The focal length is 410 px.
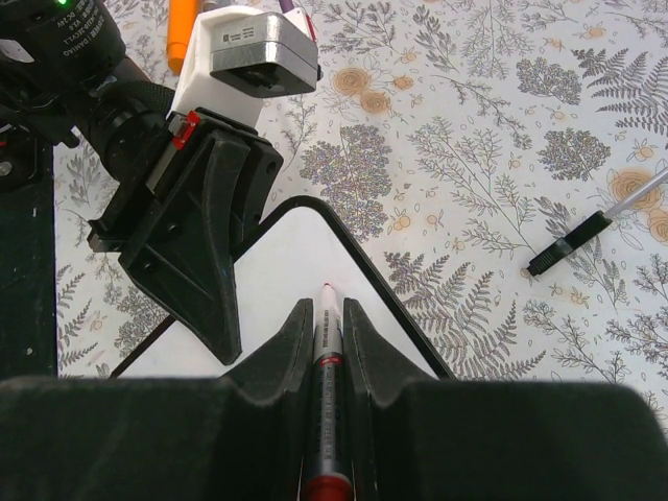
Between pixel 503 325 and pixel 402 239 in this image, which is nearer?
pixel 503 325

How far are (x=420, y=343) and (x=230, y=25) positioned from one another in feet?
0.556

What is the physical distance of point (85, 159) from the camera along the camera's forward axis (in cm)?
43.9

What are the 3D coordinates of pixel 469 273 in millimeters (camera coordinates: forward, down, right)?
(339, 16, 111)

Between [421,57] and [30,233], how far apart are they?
17.57 inches

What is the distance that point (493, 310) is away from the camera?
324mm

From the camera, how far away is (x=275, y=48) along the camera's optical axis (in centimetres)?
18.2

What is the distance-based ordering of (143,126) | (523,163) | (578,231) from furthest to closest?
1. (523,163)
2. (578,231)
3. (143,126)

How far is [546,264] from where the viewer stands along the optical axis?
31.0 cm

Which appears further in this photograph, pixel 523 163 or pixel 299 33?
pixel 523 163

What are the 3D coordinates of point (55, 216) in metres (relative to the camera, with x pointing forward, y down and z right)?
(0.413, -0.039, -0.283)

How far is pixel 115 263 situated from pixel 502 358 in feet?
1.141

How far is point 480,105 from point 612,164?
0.131m

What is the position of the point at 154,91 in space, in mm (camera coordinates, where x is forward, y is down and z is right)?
(239, -96, -106)

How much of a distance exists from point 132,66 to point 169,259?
0.411ft

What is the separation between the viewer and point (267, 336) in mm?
219

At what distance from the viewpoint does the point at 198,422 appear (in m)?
0.037

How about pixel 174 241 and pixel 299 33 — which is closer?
pixel 299 33

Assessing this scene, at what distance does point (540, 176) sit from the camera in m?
0.367

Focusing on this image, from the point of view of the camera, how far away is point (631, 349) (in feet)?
0.986

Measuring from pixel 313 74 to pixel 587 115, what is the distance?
31.3 centimetres

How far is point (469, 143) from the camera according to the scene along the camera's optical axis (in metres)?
0.390

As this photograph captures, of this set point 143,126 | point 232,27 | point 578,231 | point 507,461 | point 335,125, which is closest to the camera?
point 507,461
